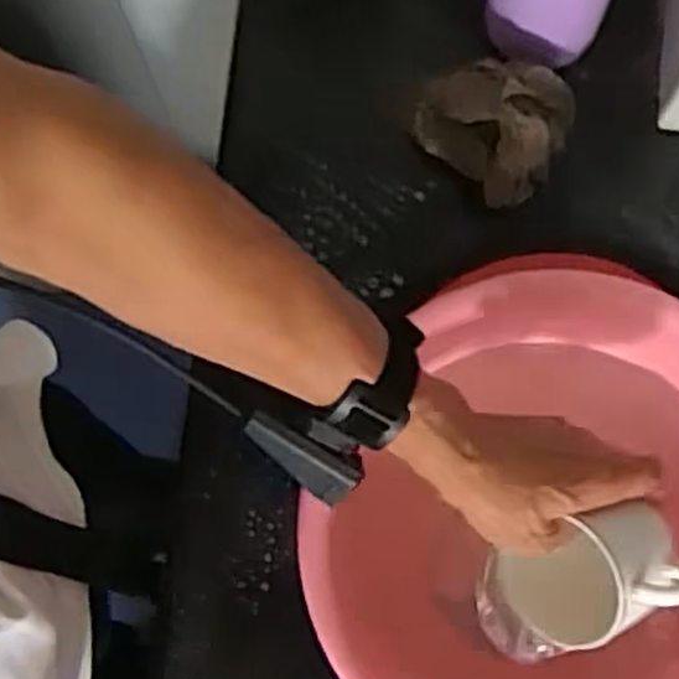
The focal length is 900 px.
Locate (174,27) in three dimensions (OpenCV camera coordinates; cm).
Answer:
(-16.3, -30.6, 98.1)

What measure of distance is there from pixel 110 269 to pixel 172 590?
0.27m

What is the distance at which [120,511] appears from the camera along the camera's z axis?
0.60 metres

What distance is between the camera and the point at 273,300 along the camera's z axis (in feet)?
1.34

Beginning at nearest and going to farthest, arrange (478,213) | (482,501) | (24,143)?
(24,143), (482,501), (478,213)

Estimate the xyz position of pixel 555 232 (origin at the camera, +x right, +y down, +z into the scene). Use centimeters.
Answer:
(15.4, -7.4, 64.9)

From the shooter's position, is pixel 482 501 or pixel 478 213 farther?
pixel 478 213

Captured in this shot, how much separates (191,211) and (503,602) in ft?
1.02

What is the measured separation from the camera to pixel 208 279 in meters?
0.40

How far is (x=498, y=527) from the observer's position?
47.7 centimetres

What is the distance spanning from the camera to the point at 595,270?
0.63m

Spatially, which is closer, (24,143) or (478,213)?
(24,143)

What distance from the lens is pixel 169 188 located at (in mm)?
378

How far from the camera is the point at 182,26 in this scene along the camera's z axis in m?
0.98

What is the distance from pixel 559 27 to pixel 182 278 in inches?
14.82

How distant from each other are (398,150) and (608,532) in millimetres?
312

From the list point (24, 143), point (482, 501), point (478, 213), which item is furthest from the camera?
point (478, 213)

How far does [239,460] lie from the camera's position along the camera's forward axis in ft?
1.98

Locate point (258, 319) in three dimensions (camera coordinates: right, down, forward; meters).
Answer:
(-0.035, -0.008, 0.412)

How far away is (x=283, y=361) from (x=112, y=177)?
11.6cm

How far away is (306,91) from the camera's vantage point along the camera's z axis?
671mm

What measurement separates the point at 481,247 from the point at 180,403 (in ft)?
0.78
